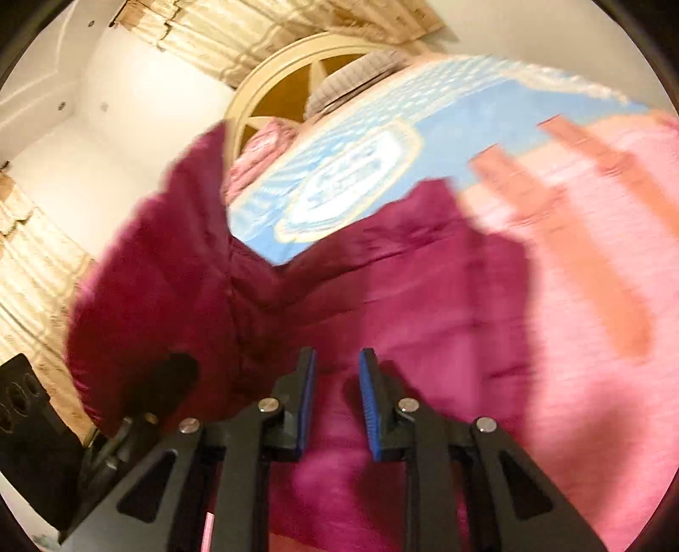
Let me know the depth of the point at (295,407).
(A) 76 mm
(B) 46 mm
(A)
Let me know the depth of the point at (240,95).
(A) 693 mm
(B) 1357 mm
(B)
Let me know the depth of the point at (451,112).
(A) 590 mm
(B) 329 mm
(B)
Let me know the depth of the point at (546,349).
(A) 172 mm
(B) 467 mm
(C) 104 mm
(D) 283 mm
(C)
